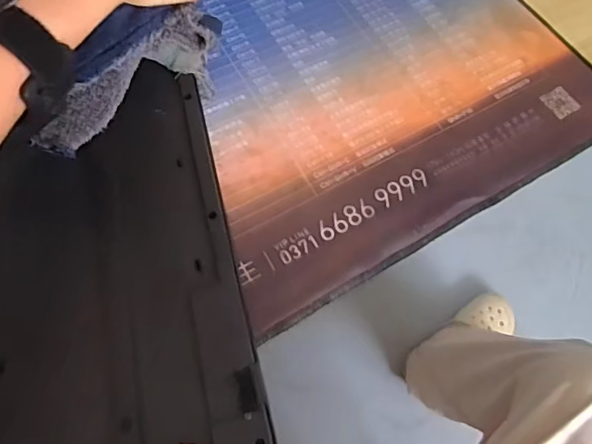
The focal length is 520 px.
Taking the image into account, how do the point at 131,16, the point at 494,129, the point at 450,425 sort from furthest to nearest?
1. the point at 450,425
2. the point at 494,129
3. the point at 131,16

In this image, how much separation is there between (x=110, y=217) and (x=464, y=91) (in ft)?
0.83

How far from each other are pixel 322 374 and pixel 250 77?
707mm

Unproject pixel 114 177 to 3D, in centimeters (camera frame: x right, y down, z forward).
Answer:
(-10.7, -2.8, 31.6)

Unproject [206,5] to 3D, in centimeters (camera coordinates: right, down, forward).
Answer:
(-7.0, -17.1, 39.2)

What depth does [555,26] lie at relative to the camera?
389 mm

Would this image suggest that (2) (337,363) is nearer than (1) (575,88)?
No

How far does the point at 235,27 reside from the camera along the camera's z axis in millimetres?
385

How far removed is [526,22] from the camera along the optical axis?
0.39 meters

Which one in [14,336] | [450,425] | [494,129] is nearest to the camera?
[14,336]

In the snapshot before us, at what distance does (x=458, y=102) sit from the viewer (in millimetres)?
359

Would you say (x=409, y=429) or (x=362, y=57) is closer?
(x=362, y=57)

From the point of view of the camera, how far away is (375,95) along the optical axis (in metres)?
0.36

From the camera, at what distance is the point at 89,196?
31.2 centimetres

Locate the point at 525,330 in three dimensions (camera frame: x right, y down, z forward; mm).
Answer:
(516, 236, 1177)

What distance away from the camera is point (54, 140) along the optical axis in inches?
12.35

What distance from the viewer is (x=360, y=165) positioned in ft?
1.11

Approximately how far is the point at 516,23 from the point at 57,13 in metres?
0.33

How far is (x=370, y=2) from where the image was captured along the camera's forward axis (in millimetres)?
396

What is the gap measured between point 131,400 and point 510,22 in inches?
14.56

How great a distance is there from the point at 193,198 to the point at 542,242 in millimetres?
1044

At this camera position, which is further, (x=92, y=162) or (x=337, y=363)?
(x=337, y=363)

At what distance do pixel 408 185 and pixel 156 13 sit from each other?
0.644 ft
